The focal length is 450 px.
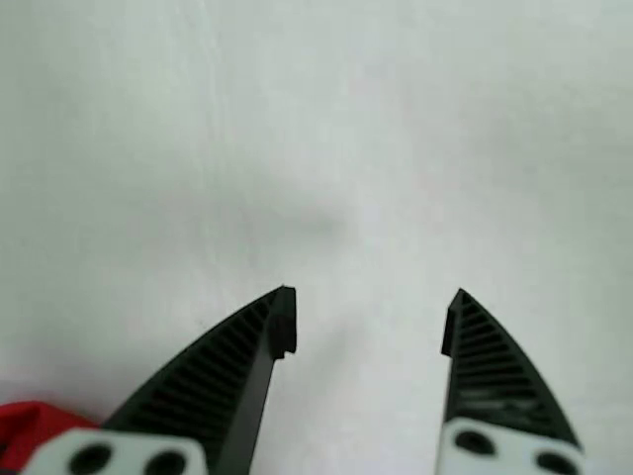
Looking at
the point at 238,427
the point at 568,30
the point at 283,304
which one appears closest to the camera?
the point at 238,427

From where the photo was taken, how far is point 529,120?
0.515 ft

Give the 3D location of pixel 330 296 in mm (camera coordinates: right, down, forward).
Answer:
(6, 23, 173)

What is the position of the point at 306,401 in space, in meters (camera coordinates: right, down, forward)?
(-0.004, 0.066, 0.180)

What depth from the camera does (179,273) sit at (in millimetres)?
177

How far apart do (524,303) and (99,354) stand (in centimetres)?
16.9

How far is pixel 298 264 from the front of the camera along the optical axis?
0.565 feet

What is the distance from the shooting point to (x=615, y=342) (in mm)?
165

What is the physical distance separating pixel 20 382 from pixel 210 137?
13.3 cm

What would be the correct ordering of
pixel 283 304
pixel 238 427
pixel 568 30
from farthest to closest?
1. pixel 568 30
2. pixel 283 304
3. pixel 238 427

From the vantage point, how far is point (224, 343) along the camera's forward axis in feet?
0.34

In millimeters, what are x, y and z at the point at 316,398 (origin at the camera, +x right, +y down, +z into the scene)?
(0, 64, 179)

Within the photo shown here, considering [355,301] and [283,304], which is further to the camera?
[355,301]

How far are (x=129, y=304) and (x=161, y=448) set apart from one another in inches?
4.68

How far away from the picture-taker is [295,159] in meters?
0.17

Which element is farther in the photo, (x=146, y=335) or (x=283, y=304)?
(x=146, y=335)

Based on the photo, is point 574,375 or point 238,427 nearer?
point 238,427

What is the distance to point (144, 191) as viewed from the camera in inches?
6.83

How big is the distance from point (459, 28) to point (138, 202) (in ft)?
0.44

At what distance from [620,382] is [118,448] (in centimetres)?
17.5

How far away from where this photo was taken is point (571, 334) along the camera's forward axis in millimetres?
166

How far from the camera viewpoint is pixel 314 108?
0.536 ft

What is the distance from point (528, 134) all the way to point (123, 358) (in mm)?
178
